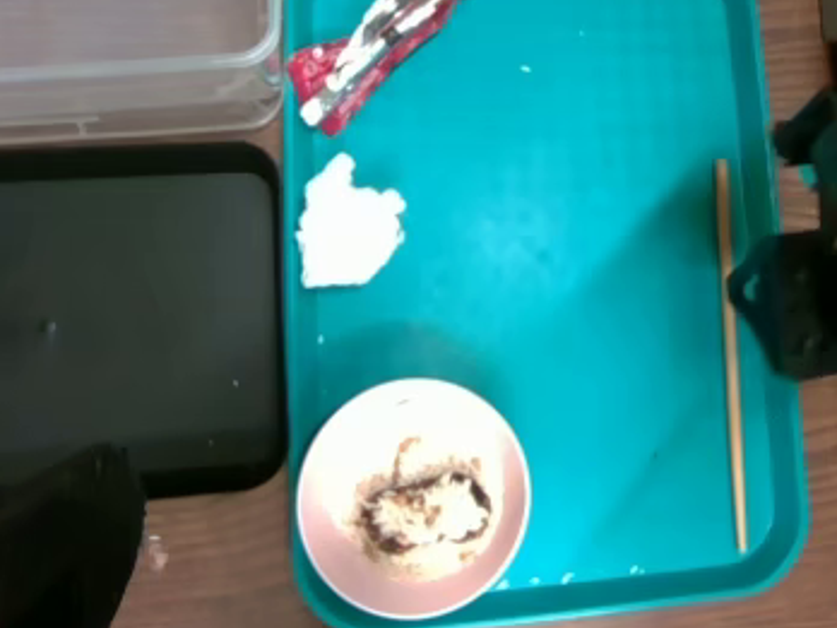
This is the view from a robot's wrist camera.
(1) How wide does the hand have to open to take the pale pink round plate at column 414, row 407 (centimeters)? A rough figure will do.
Solution: ~12 centimetres
(2) Checking: how far is the black tray at column 15, row 301 from my camera right now (centimeters)? A rough figure will do.
Solution: ~43 centimetres
